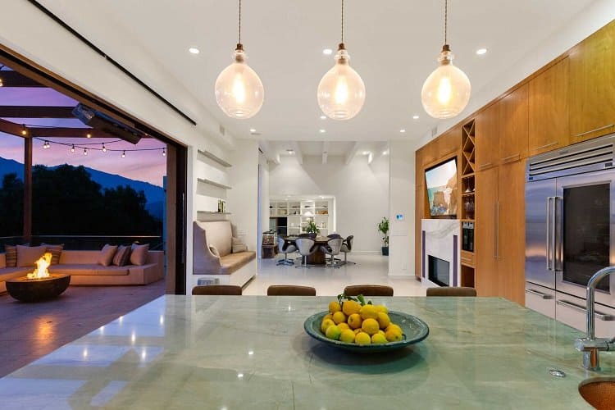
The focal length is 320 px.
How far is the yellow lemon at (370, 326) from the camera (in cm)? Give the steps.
Endpoints: (361, 326), (379, 326)
Actual size ≈ 7.3 cm
Apparent size = 379 − 361 = 18 px
Distance from the camera = focal length × actual size / apparent size = 320 × 7.3 / 18 = 129.8 cm
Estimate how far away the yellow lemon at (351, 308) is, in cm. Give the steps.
Endpoints: (341, 308), (360, 307)
Actual size ≈ 8.4 cm
Apparent size = √((360 − 341)² + (308 − 307)²) = 19 px
Distance from the camera = focal length × actual size / apparent size = 320 × 8.4 / 19 = 141.5 cm
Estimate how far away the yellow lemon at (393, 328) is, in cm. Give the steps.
Endpoints: (385, 329), (402, 331)
Actual size ≈ 7.2 cm
Apparent size = √((402 − 385)² + (331 − 329)²) = 17 px
Distance from the camera = focal length × actual size / apparent size = 320 × 7.2 / 17 = 135.5 cm
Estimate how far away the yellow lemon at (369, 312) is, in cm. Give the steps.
Endpoints: (359, 312), (377, 312)
Actual size ≈ 7.6 cm
Apparent size = 377 − 359 = 18 px
Distance from the camera = focal length × actual size / apparent size = 320 × 7.6 / 18 = 135.1 cm
